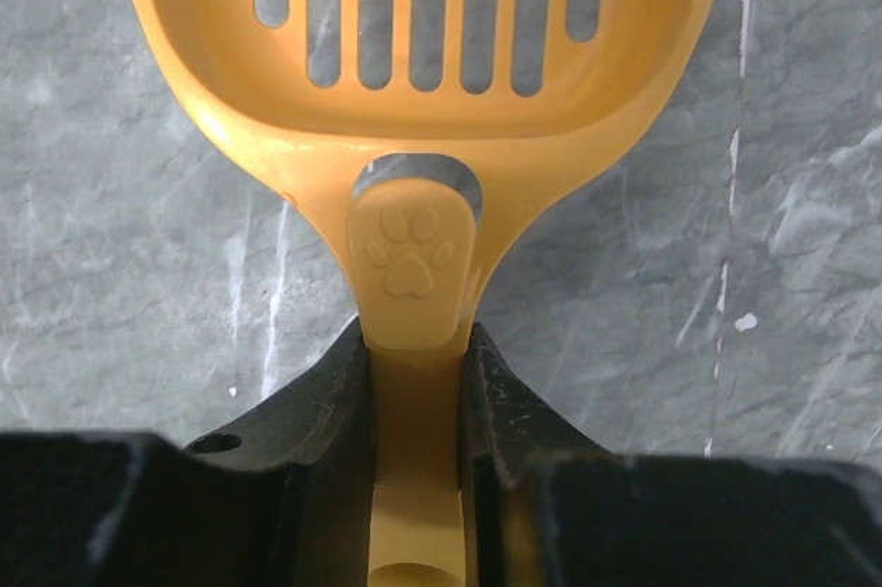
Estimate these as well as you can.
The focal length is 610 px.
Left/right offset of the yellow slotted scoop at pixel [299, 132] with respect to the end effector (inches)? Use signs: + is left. +0.9
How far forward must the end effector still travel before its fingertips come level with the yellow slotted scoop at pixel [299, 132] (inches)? 0.3
